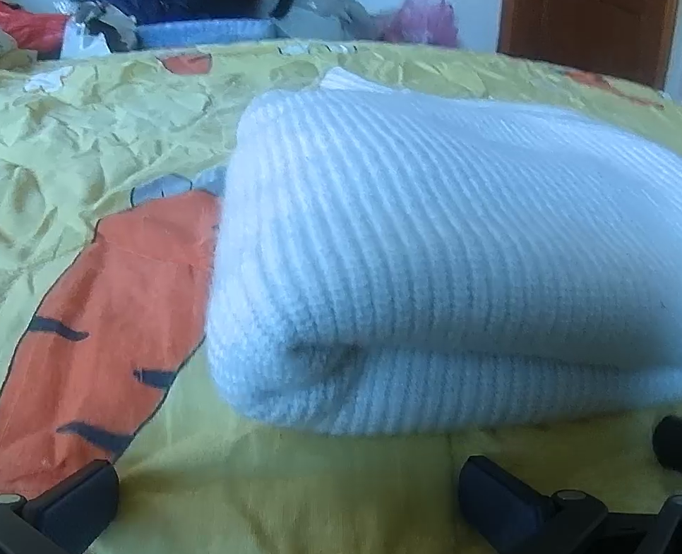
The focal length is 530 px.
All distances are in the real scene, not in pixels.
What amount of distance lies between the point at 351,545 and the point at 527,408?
0.07m

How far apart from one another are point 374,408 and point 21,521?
0.316ft

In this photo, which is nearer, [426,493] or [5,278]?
[426,493]

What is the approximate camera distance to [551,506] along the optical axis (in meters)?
0.09

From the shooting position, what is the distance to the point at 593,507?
3.35 inches

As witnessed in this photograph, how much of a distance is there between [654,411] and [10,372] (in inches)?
9.18

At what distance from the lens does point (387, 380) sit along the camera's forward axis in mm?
142

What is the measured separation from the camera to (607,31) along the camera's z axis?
205.6 centimetres

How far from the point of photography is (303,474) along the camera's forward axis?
140mm

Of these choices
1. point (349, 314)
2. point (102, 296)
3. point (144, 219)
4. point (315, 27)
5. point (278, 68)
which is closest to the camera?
point (349, 314)

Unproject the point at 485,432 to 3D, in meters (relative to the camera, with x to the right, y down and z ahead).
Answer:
(0.045, 0.047, 0.154)

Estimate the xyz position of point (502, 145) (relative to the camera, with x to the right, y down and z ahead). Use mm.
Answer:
(64, -52, 197)

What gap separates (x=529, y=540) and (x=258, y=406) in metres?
0.08

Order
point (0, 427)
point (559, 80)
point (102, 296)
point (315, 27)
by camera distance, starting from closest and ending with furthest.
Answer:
point (0, 427) → point (102, 296) → point (559, 80) → point (315, 27)

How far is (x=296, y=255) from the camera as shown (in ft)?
0.41

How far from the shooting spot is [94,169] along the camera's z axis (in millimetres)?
299

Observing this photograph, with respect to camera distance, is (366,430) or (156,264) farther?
(156,264)

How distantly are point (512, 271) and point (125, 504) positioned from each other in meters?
0.12

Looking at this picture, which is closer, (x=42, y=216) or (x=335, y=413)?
(x=335, y=413)

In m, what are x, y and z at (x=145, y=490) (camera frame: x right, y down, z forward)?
(-0.054, 0.059, 0.132)

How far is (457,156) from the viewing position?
16.8 cm

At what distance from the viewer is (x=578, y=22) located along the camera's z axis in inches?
80.59

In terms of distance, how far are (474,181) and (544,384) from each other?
0.06 meters
